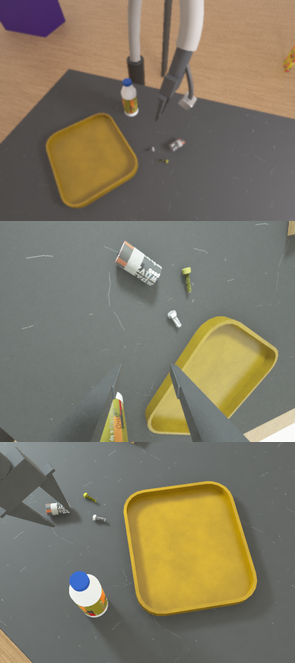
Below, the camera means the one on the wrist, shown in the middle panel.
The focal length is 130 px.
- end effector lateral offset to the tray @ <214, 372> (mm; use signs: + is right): 152
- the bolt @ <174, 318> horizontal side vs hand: right
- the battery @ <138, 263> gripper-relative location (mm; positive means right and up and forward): (-9, 91, 66)
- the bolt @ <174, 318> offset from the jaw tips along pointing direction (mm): 107
